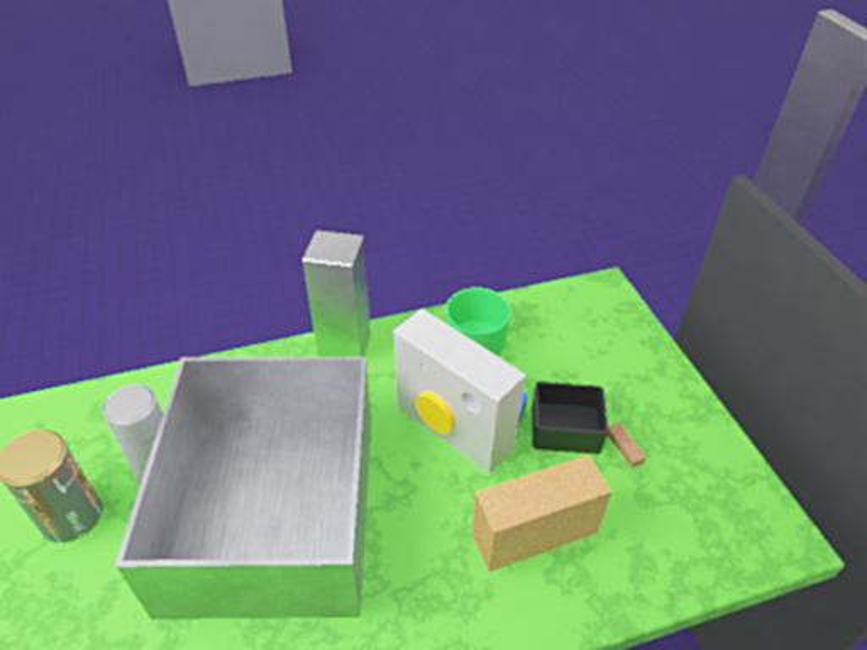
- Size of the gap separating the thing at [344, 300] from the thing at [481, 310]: 10 cm
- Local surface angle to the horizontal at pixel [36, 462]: 1 degree
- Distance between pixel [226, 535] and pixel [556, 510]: 35 cm
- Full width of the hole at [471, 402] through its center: 3 cm
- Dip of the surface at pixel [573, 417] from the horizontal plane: 0 degrees
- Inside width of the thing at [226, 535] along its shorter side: 20 cm
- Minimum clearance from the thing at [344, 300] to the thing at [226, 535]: 9 cm
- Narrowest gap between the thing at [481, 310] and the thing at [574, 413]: 8 cm
